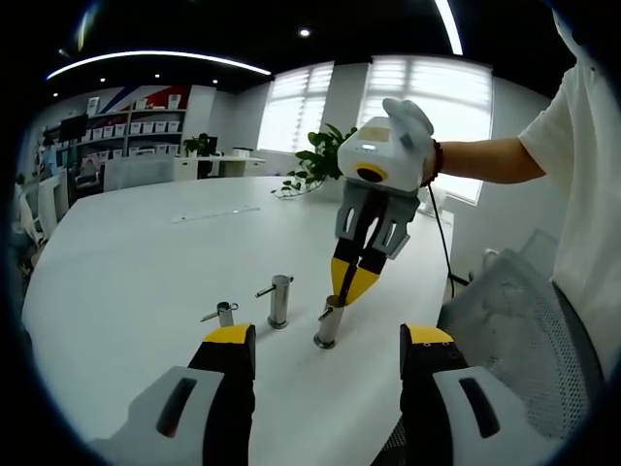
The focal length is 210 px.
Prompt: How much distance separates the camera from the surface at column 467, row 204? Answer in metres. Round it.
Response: 1.85

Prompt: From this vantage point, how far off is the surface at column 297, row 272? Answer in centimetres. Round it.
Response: 35

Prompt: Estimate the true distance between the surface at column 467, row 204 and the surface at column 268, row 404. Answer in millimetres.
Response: 2417

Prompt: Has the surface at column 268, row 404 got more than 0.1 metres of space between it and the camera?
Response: yep

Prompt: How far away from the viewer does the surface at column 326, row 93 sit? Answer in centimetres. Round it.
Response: 266

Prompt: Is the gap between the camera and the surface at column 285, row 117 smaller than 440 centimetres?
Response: yep

